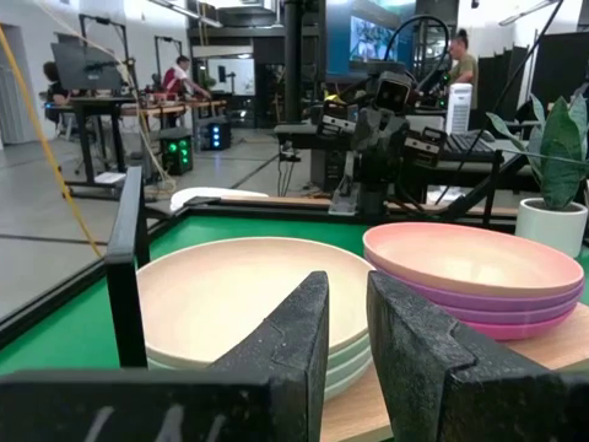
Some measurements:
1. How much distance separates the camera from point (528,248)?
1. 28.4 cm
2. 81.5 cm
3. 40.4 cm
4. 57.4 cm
3.
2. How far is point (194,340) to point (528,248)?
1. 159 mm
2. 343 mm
2.
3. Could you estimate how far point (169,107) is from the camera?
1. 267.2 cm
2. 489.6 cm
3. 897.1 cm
2.
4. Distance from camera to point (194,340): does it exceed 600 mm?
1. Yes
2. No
2.
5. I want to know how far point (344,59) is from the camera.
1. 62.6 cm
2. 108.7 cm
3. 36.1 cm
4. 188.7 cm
2.
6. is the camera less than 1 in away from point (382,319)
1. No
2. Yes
1.
